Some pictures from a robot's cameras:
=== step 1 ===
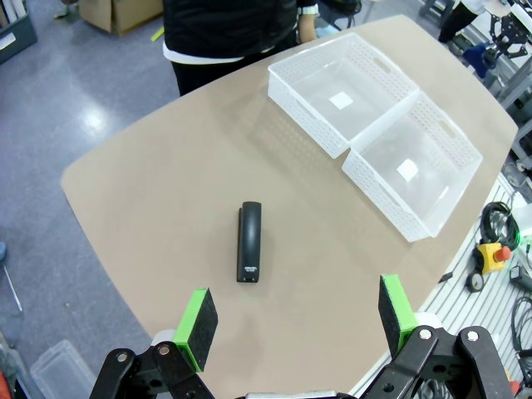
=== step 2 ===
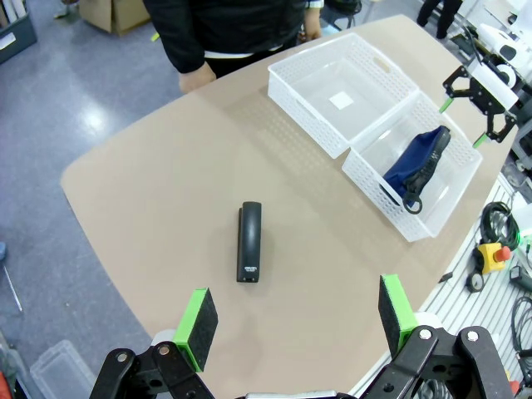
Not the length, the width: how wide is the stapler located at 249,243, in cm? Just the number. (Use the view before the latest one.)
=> 3.3
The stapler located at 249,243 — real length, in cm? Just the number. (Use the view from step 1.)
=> 11.6
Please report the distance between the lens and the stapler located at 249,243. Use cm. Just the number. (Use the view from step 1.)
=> 42.1
